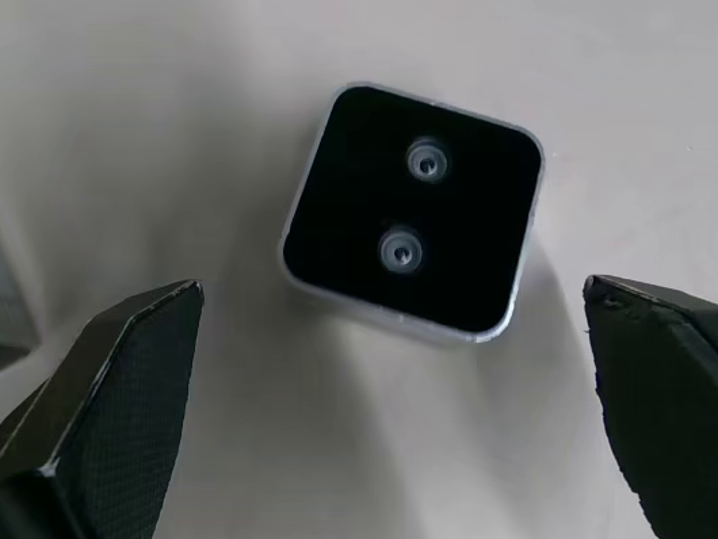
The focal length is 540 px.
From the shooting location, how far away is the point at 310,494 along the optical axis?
104 mm

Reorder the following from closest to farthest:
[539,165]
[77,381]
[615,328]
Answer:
[77,381], [615,328], [539,165]

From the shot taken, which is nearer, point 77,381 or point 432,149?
point 77,381

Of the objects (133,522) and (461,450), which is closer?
(133,522)

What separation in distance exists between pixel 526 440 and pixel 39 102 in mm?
130

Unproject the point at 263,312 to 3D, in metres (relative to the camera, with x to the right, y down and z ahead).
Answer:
(-0.020, 0.009, 0.110)

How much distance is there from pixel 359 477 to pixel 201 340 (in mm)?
41

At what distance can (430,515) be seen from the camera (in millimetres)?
106

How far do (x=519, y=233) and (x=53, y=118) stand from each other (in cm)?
10.6

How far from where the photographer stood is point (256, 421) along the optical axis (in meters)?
0.105

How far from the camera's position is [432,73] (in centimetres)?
12.7

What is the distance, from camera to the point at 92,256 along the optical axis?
11.1 cm

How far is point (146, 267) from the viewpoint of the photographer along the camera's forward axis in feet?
0.364

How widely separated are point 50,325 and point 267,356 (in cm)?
4.4

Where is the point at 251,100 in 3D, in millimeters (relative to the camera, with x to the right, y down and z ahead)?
(-25, -40, 124)

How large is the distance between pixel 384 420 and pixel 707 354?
0.059 metres

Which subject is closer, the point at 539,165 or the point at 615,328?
the point at 615,328

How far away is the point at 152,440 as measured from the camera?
0.240 ft

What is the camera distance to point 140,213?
11.4cm

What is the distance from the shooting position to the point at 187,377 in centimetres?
8.8

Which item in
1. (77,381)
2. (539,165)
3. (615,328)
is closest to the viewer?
(77,381)

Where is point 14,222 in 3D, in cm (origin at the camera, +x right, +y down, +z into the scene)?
(-7.4, -1.0, 11.2)

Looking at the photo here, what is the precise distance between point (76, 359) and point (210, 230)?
52 mm
